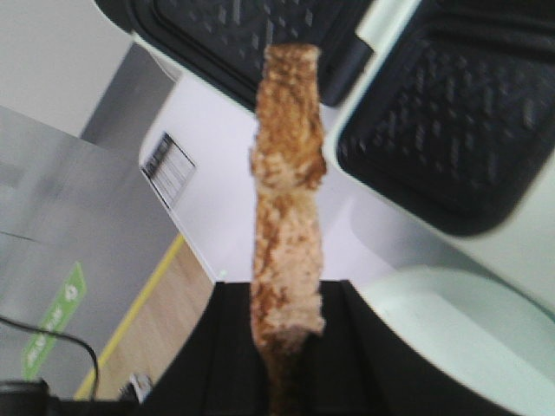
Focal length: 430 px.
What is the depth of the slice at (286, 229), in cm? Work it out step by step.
Actual span ≈ 1.4 cm
Edge pixels: (255, 229), (319, 229)
Span in pixels = 319 - 255 = 64 px
Depth = focal length * actual span / span in pixels = 430 * 1.4 / 64 = 9.4 cm
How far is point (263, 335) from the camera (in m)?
0.091
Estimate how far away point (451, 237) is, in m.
0.235
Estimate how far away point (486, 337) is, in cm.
25.4
